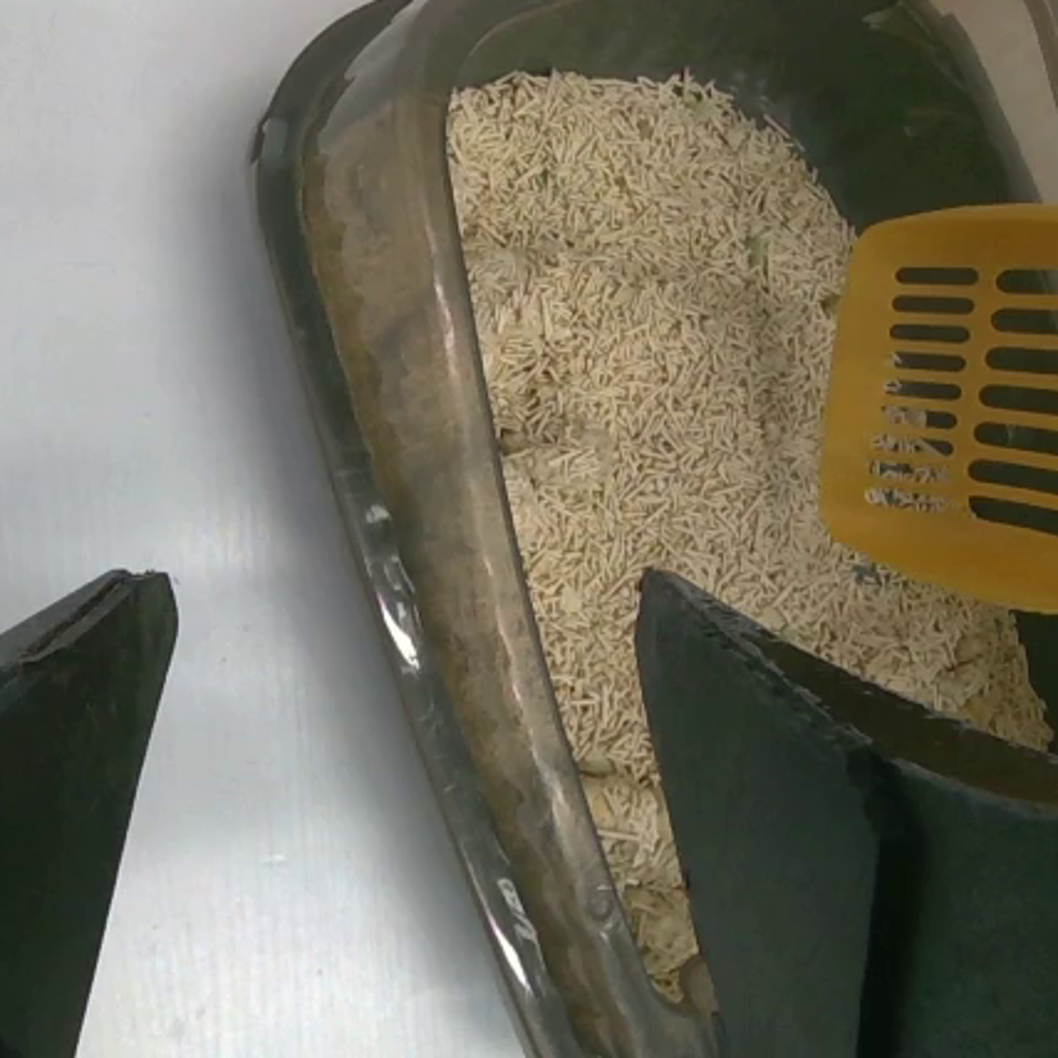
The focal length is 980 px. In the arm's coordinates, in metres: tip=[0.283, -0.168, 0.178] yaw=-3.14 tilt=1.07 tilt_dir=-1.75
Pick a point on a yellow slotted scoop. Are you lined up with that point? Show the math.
Yellow slotted scoop: at (1002, 444)
Spot straight below the gripper: (240, 611)
Gap right in the picture ≈ 0.193 m
Gap up in the picture ≈ 0.046 m
Picture right, in the arm's axes = (cos(yaw), sin(yaw)) = (cos(-3.14), sin(-3.14)) = (-1.000, -0.002)
Picture up, in the arm's axes = (-sin(yaw), cos(yaw)) = (0.002, -1.000)
Move = gap right · picture right + gap up · picture up = 0.193 · (-1.000, -0.002) + 0.046 · (0.002, -1.000) = (-0.193, -0.046) m
Goal = tip + move = (0.283, -0.168) + (-0.193, -0.046) = (0.090, -0.214) m
Distance to move = √((-0.193)² + (-0.046)²) = 0.198 m
Lined up (within 0.02 m)? 0.198 ≥ 0.02, so no
